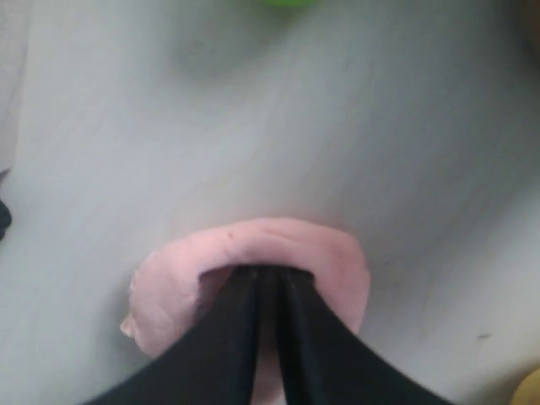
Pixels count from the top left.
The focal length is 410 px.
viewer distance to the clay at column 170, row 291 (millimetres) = 110
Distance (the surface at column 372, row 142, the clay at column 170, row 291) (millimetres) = 67
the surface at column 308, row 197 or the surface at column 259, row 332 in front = surface at column 259, row 332
